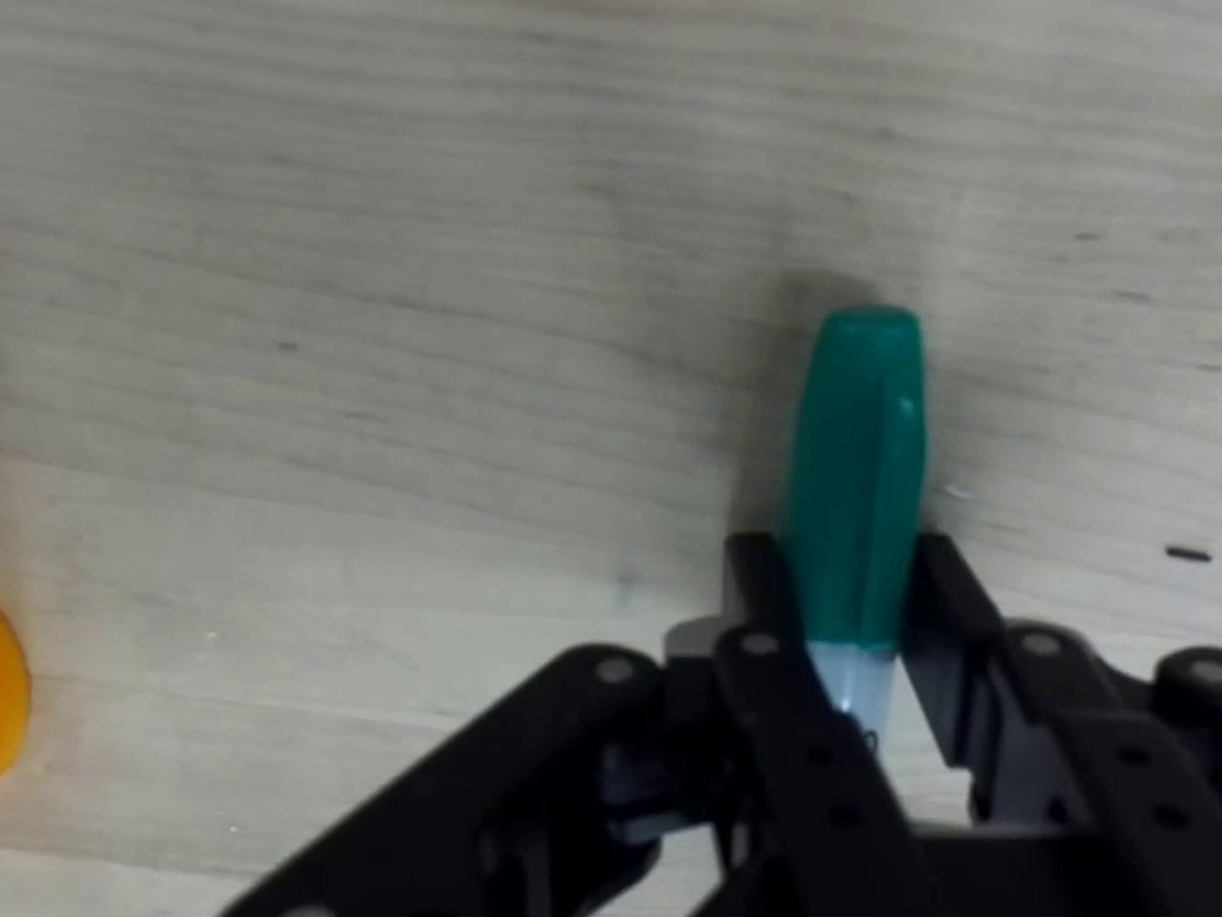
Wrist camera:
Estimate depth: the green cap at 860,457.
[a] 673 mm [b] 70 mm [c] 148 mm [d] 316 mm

[c]

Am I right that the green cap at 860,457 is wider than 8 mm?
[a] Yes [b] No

[a]

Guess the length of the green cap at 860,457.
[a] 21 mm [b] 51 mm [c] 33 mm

[b]

